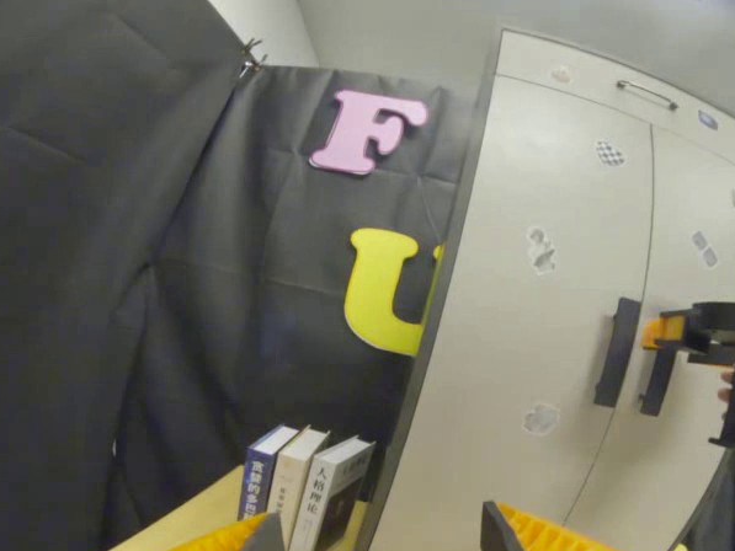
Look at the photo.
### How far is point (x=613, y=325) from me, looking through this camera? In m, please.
0.436 m.

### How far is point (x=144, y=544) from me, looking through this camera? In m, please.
0.433 m.

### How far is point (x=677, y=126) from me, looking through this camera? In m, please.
0.474 m.

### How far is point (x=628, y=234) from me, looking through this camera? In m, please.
0.465 m.

